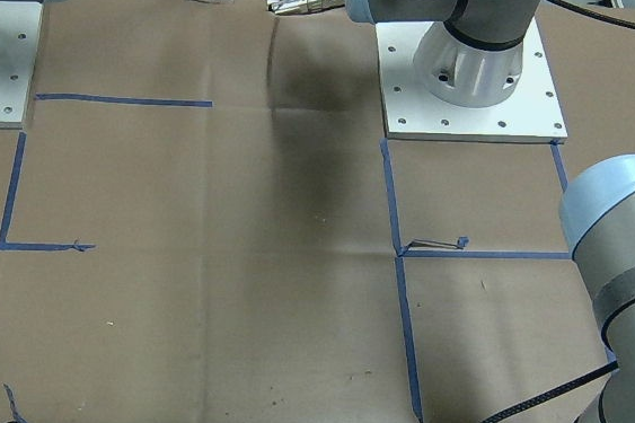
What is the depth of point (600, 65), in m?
1.170
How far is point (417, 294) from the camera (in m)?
0.960
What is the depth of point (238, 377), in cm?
89.1
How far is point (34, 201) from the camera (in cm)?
99.5
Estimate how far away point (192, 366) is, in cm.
89.2
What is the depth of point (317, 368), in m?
0.903
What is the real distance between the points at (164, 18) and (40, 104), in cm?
23.9
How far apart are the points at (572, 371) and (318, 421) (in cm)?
30.2
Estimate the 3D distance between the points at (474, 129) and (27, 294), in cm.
63.4
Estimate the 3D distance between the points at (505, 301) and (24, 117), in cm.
67.3
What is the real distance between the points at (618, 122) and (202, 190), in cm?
60.0
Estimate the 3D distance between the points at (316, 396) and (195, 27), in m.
0.606
